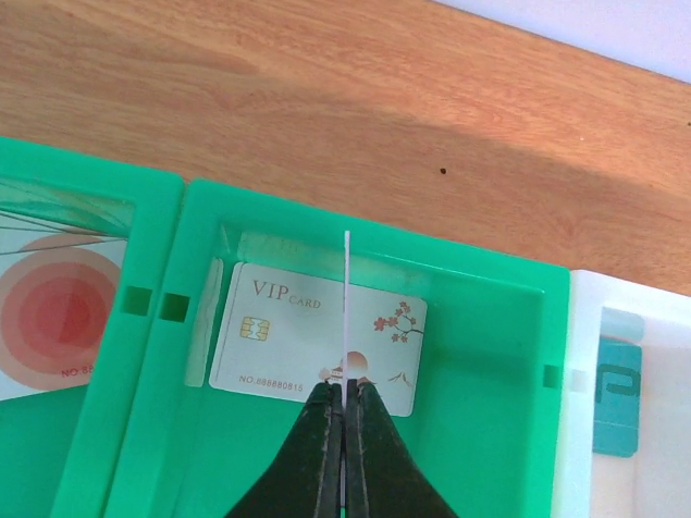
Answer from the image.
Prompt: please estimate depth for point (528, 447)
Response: 0.127m

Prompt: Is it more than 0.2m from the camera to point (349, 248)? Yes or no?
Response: No

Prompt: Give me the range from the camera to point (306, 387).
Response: 0.185m

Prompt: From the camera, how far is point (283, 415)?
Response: 0.184m

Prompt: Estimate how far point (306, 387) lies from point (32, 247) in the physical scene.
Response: 0.123m

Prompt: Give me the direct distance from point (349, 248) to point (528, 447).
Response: 0.080m

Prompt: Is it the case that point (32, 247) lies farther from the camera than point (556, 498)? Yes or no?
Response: Yes

